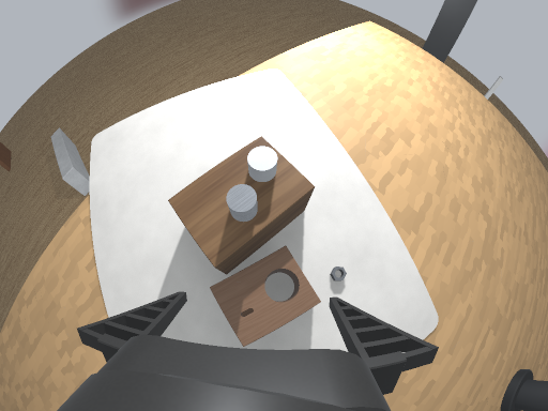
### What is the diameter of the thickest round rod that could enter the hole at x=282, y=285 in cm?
2.7 cm

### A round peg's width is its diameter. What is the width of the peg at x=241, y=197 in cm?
2.1 cm

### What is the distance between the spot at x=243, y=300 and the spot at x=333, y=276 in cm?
8.5 cm

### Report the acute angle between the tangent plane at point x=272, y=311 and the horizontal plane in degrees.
0 degrees

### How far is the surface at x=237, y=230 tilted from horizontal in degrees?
0 degrees

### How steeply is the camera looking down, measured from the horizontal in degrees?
67 degrees

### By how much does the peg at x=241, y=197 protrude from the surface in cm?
2.0 cm

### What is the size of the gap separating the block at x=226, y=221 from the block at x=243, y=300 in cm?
0.7 cm

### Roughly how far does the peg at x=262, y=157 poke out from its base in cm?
1.7 cm

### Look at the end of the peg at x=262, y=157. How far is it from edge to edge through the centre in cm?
2.3 cm

